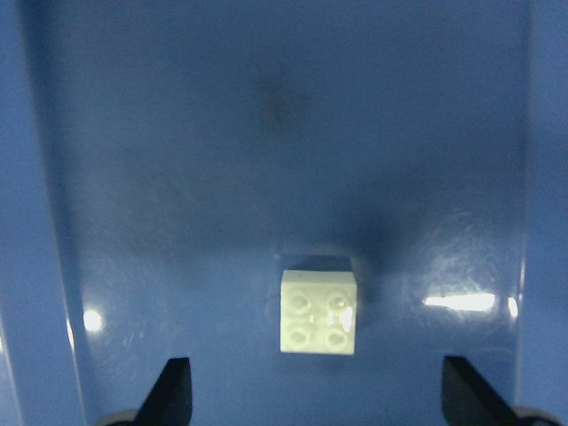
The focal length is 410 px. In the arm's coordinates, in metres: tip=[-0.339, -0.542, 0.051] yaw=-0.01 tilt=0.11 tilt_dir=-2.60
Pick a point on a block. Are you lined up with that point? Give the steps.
Block: at (318, 301)
Going straight down, the gripper lands at: (319, 328)
Gap right in the picture ~ -0.001 m
Gap up in the picture ~ 0.012 m
Picture right, in the arm's axes = (cos(yaw), sin(yaw)) = (cos(-0.01), sin(-0.01)) = (1.000, -0.010)
Picture up, in the arm's axes = (-sin(yaw), cos(yaw)) = (0.010, 1.000)
Move = gap right * picture right + gap up * picture up = -0.001 * (1.000, -0.010) + 0.012 * (0.010, 1.000) = (-0.001, 0.012) m
New position = tip + move = (-0.339, -0.542) + (-0.001, 0.012) = (-0.340, -0.530) m
Length of the move = sqrt((-0.001)**2 + 0.012**2) = 0.012 m
Lined up (within 0.02 m)? 0.012 < 0.02, so yes
